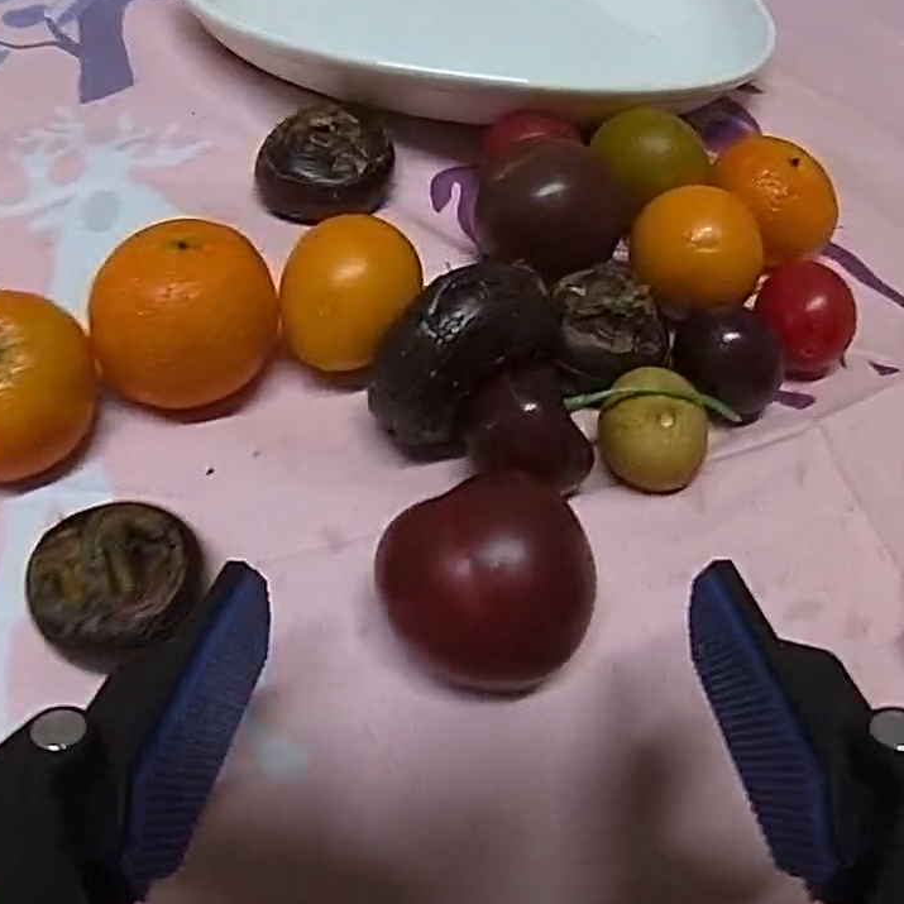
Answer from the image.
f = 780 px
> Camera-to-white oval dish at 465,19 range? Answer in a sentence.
The camera sees the white oval dish at 465,19 at a depth of 0.310 m.
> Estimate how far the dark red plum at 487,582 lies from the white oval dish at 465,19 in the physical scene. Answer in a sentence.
The distance of the white oval dish at 465,19 from the dark red plum at 487,582 is about 0.265 m.
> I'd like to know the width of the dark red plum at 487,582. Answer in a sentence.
The dark red plum at 487,582 measures 0.037 m across.
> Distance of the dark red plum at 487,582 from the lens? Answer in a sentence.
In this image, the depth of the dark red plum at 487,582 is roughly 0.124 m.
